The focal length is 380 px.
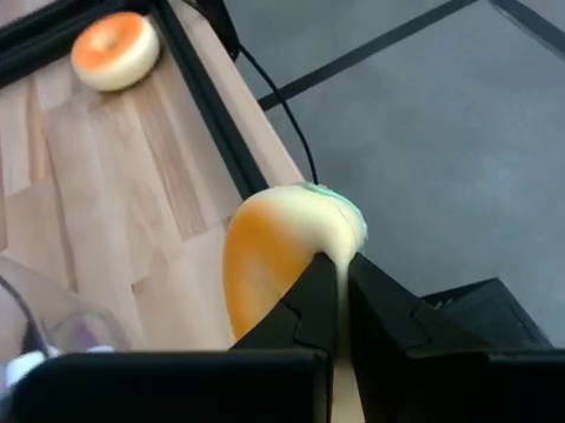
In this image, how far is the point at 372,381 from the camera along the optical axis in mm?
76

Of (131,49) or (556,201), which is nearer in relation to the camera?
(131,49)

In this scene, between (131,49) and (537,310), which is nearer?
(131,49)

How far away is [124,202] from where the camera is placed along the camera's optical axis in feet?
1.00

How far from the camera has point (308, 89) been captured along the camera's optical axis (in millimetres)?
1403

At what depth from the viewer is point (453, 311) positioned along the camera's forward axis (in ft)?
1.64

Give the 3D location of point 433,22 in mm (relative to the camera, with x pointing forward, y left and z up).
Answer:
(1386, -565, 705)

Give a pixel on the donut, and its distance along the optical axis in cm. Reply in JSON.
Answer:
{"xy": [277, 254], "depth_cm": 11.7}

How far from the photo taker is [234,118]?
31.0 cm

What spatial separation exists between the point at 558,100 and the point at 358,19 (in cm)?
79.1

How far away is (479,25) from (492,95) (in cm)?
33.2

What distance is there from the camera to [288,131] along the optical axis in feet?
4.36

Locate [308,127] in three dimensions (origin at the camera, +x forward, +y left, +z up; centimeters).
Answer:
(132.7, -9.4, 29.1)

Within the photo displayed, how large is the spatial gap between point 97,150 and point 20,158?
8.1 cm

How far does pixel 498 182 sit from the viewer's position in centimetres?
105.3

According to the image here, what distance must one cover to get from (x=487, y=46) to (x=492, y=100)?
0.24 m

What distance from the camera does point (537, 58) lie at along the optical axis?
3.924ft

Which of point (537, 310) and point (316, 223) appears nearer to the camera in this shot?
point (316, 223)
